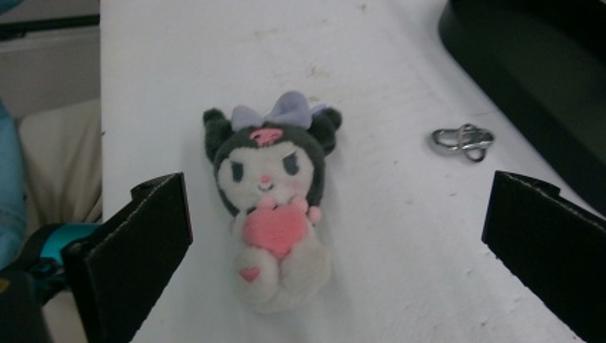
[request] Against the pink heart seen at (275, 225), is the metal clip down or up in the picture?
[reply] Up.
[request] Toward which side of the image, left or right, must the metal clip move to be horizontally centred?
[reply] Left.
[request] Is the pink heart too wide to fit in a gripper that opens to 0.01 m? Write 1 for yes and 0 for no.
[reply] 1
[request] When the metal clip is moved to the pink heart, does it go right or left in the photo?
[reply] Left.
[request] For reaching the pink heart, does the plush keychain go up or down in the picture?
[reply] Down.
